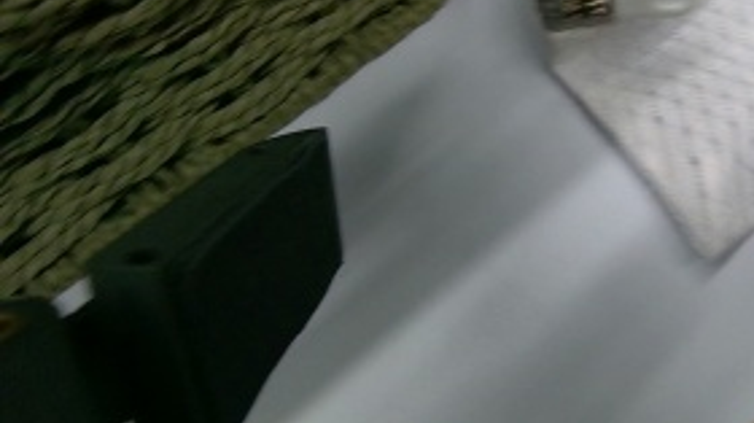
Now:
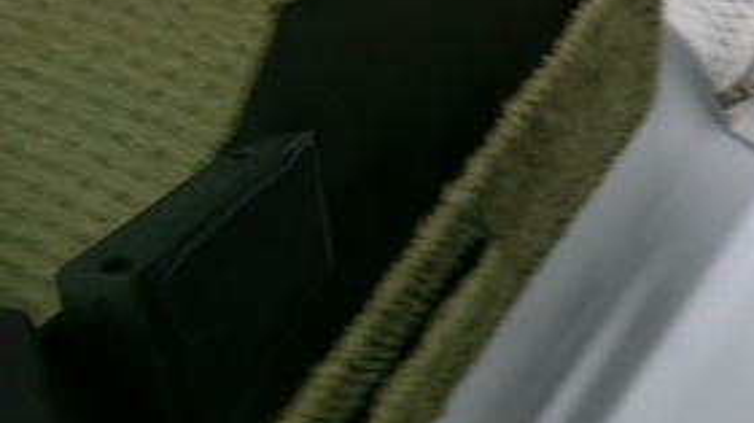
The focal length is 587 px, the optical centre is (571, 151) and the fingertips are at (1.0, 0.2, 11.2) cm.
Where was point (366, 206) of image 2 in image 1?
out of view
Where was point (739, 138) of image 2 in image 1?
[564, 87]
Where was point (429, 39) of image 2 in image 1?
out of view
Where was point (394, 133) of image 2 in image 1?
out of view
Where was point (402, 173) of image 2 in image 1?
out of view
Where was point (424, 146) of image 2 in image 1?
out of view
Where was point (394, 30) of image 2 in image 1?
out of view
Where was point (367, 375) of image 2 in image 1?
out of view
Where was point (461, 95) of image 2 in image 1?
out of view
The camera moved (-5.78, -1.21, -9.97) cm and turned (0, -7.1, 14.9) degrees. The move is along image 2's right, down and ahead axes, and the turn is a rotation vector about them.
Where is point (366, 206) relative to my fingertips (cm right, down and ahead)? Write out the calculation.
Match in image 1: out of view, so can't triangulate
Depth ≈ 15.9 cm
Right of the camera = (x − centre x) × depth ÷ focal length = (366 − 571) × 15.9 ÷ 587 = -5.6 cm
Down from the camera = (y − centre y) × depth ÷ focal length = (206 − 151) × 15.9 ÷ 587 = 1.5 cm
From the fingertips = (right, down, depth) − fingertips = (-5.6, 1.5, 15.9) − (1.0, 0.2, 11.2) = (-6.6, 1.3, 4.7) cm
If I closed now, would that point be between the fingertips? no
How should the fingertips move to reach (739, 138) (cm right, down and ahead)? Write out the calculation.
Match in image 1: (564, 87)
Lens distortion: small
Without the rotation = (564, 87) rotated by (0, 7.1, -14.9) degrees = (620, 81)
Parallax in x = 620 − 739 = -119 px
Pixels from centre = 620 − 571 = 49 px
Depth = (focal length × move right − pixels from centre × move ahead) ÷ parallax = (587 × (-5.78) − 49 × (-9.97)) ÷ (-119) = (-3392.86 − (-488.53)) ÷ (-119) = -2904.33 ÷ (-119) = 24.4 cm
Right of the camera = (x − centre x) × depth ÷ focal length = (739 − 571) × 24.4 ÷ 587 = 7.0 cm
Down from the camera = (y − centre y) × depth ÷ focal length = (138 − 151) × 24.4 ÷ 587 = -0.5 cm
From the fingertips = (right, down, depth) − fingertips = (7.0, -0.5, 24.4) − (1.0, 0.2, 11.2) = (6.0, -0.7, 13.2) cm
If I closed now, would that point be between the fingertips? no
